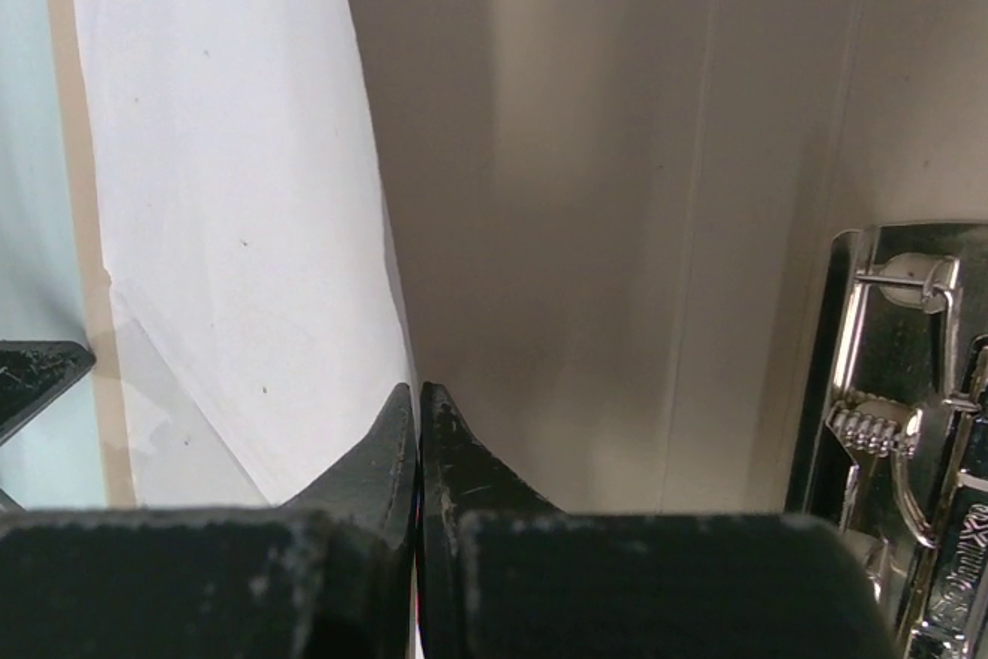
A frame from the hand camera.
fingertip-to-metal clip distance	3.8 inches
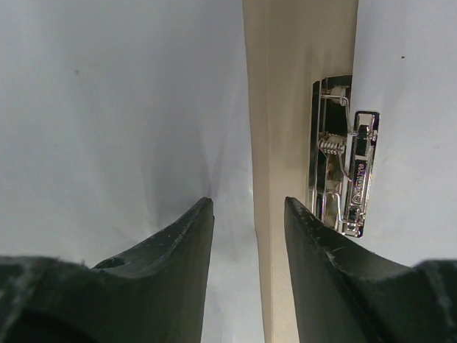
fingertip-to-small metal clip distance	2.1 inches
